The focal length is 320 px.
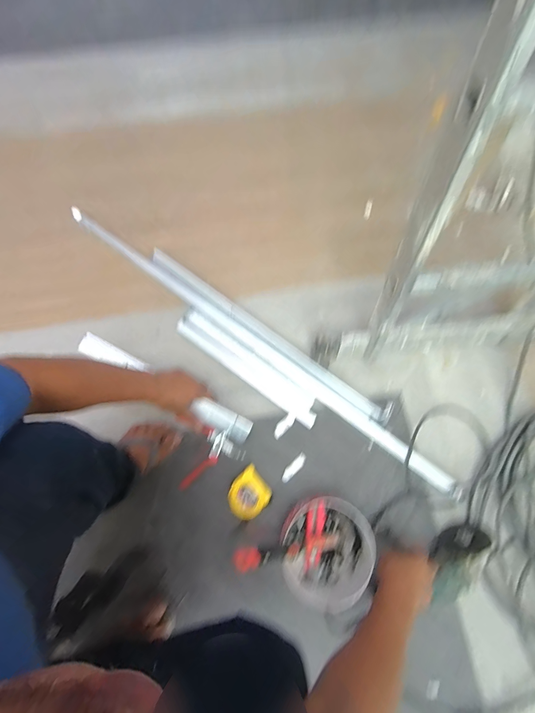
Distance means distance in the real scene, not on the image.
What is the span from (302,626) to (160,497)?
377 mm

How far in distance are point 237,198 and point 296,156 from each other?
0.659ft

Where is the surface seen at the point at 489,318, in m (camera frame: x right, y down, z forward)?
(0.496, -0.084, 0.708)

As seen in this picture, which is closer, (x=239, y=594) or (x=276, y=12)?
(x=239, y=594)

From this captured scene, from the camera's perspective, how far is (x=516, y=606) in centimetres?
64.7

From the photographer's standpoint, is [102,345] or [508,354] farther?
[508,354]

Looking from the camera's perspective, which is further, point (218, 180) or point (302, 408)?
point (218, 180)

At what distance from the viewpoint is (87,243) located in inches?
31.96

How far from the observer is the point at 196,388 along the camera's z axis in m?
0.650

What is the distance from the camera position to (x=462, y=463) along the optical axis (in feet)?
2.296

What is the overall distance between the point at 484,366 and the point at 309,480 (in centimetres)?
49.4

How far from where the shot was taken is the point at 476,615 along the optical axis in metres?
0.672

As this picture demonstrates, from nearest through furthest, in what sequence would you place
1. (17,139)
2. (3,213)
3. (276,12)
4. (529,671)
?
(529,671) < (3,213) < (17,139) < (276,12)

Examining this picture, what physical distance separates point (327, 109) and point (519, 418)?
902 mm

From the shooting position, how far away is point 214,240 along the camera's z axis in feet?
2.896

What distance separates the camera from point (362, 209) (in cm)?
89.2

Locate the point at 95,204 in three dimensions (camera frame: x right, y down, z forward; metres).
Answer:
(-0.492, -0.435, 0.909)

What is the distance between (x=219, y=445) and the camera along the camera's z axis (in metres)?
0.715

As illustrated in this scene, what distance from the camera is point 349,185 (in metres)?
0.891

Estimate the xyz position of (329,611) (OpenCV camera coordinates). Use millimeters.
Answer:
(121, 498, 619)

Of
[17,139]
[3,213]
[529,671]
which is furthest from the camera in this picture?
[17,139]

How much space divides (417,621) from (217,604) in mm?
439

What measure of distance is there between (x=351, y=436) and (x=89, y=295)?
2.382ft
